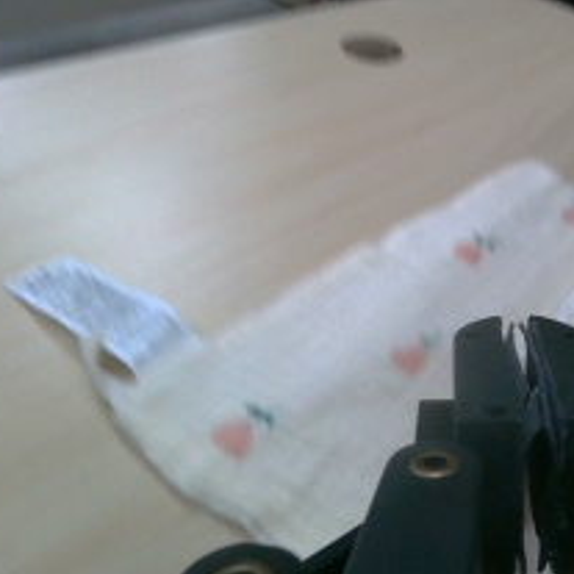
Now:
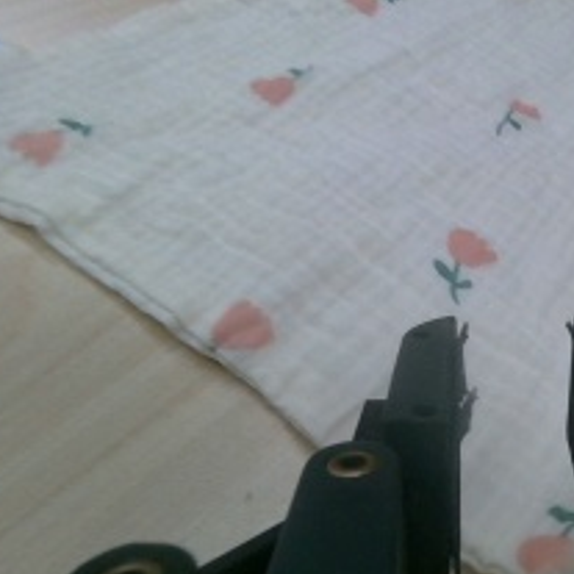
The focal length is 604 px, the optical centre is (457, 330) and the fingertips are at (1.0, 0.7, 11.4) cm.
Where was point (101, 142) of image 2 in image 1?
[282, 432]
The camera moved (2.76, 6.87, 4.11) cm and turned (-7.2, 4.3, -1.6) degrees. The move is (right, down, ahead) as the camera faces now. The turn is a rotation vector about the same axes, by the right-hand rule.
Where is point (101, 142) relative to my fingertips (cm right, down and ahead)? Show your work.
Match in image 1: (282, 432)
Lens distortion: small
Without the rotation = (282, 432) rotated by (7.2, -4.3, 1.6) degrees = (232, 351)
Parallax in y = 351 - 142 = 209 px
Pixels from centre = 351 - 330 = 21 px
Depth = (focal length × move down - pixels from centre × move ahead) / parallax = (604 × 6.87 - 21 × 4.11) / 209 = (4149.48 - 86.31) / 209 = 4063.17 / 209 = 19.4 cm
Right of the camera ≈ -11.6 cm
Down from the camera ≈ -6.1 cm
From the fingertips = (right, down, depth) - fingertips = (-11.6, -6.1, 19.4) - (1.0, 0.7, 11.4) = (-12.6, -6.8, 8.0) cm
Would closing now pinch that exact spot? no
